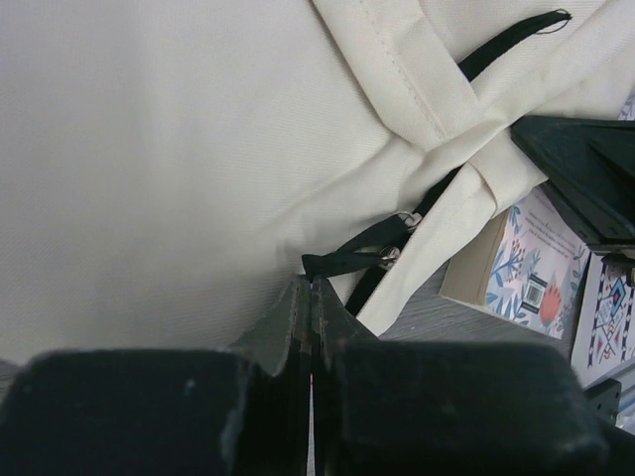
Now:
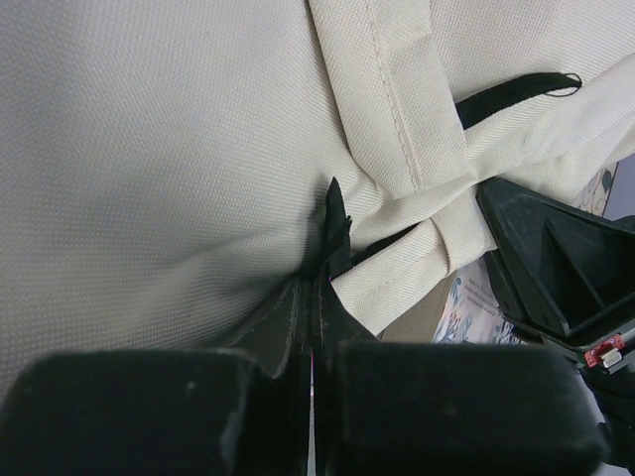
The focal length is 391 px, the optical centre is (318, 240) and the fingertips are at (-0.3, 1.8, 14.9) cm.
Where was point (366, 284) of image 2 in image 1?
[425, 223]
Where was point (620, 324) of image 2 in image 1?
out of view
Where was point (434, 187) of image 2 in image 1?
[459, 136]
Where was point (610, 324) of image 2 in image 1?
out of view
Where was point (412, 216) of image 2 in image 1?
[450, 163]
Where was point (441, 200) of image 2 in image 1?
[473, 145]
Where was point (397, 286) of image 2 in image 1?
[452, 225]
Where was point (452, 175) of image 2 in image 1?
[472, 122]
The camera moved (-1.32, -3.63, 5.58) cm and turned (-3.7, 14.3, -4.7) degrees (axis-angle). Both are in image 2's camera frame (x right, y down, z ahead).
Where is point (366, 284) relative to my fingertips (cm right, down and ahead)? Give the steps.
In image 1: (425, 223)
Lens distortion: small
Without the rotation = (425, 223) rotated by (3.7, -14.3, 4.7) degrees = (327, 203)
Parallax in y = 203 - 284 = -81 px
Pixels from centre = 203 - 240 = -37 px
Depth = (focal length × move down - pixels from centre × move ahead) / parallax = (391 × (-3.63) - (-37) × 5.58) / (-81) = (-1419.33 - (-206.46)) / (-81) = -1212.87 / (-81) = 15.0 cm
Right of the camera = (x - centre x) × depth / focal length = (366 - 318) × 15.0 / 391 = 1.8 cm
Down from the camera = (y - centre y) × depth / focal length = (284 - 240) × 15.0 / 391 = 1.7 cm
Offset = (right, down, depth) - fingertips = (1.8, 1.7, 15.0) - (-0.3, 1.8, 14.9) = (2.1, -0.1, 0.1) cm
Is that point where the fingertips would close? maybe
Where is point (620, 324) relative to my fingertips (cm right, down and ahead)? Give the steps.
In image 1: out of view, so can't triangulate
Depth ≈ 17.3 cm
Right of the camera ≈ 13.6 cm
Down from the camera ≈ 3.8 cm
Offset = (right, down, depth) - fingertips = (13.6, 3.8, 17.3) - (-0.3, 1.8, 14.9) = (13.9, 2.0, 2.4) cm
Is that point where the fingertips would close? no
